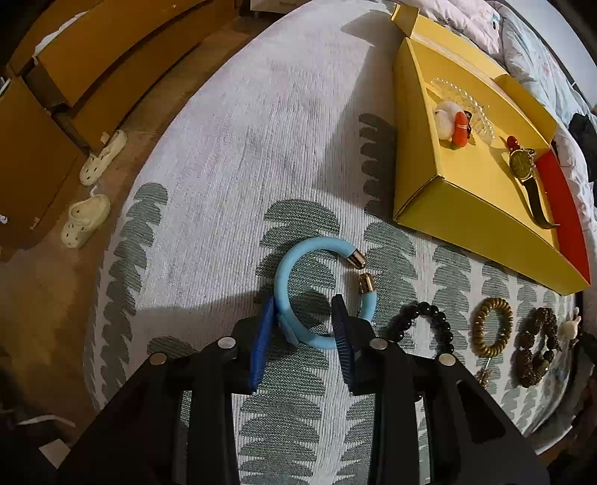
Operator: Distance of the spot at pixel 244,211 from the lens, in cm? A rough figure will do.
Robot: Roughly 14 cm.
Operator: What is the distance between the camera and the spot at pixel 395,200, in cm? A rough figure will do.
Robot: Roughly 14 cm.
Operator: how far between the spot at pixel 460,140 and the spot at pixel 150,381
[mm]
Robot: Roughly 263 mm.
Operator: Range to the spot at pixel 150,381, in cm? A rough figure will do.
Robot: Roughly 5 cm.
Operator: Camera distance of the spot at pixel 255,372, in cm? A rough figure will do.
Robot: Roughly 7 cm.
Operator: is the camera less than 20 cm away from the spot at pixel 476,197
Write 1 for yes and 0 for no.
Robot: 1
